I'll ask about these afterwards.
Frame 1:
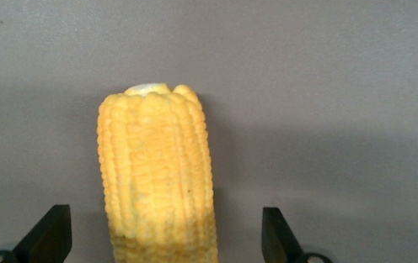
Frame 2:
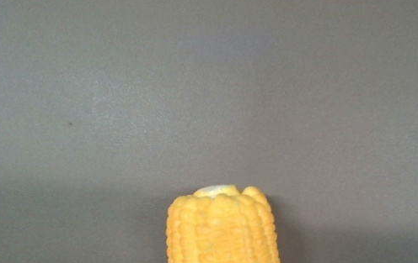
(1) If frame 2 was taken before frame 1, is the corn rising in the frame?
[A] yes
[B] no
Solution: [A] yes
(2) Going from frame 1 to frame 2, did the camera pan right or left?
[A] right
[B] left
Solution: [B] left
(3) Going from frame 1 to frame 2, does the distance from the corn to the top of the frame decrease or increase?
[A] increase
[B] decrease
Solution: [A] increase
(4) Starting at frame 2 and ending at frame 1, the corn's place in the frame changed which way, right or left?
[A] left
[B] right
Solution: [A] left
